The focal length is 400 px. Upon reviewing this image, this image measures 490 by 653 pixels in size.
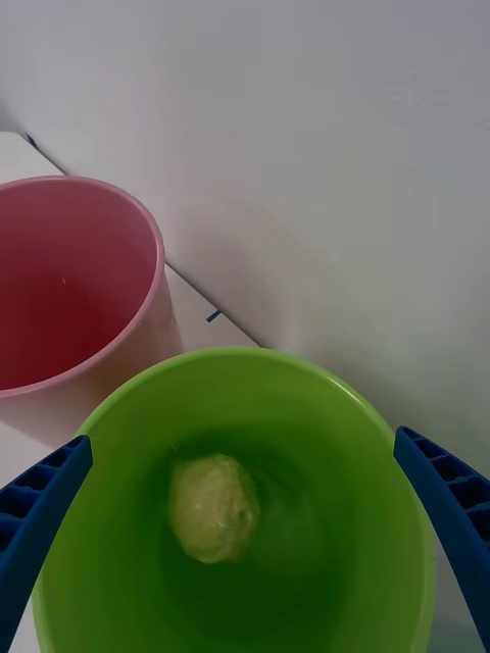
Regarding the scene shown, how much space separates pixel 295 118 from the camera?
227mm

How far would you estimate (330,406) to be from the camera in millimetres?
212

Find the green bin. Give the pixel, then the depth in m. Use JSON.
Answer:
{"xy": [388, 570], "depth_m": 0.185}

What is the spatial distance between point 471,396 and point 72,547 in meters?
0.244

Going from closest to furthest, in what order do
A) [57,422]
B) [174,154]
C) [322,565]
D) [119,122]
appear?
[57,422] < [322,565] < [174,154] < [119,122]

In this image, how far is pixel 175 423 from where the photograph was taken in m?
0.245

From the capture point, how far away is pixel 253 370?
0.710 feet

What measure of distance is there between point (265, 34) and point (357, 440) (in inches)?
8.56

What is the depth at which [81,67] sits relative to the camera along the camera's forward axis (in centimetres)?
37.9

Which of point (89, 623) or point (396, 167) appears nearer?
point (89, 623)

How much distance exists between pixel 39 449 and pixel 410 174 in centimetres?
40.5

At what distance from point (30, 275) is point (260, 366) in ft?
0.725

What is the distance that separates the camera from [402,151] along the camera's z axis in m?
0.192

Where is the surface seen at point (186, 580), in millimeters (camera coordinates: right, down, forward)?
(-38, 175, 277)

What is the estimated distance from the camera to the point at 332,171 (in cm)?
23.2

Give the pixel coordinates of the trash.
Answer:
(212,507)

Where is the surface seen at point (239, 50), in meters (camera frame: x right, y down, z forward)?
(-0.001, -0.160, 0.227)

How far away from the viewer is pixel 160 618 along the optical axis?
0.764 ft

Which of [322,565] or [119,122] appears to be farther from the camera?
[119,122]
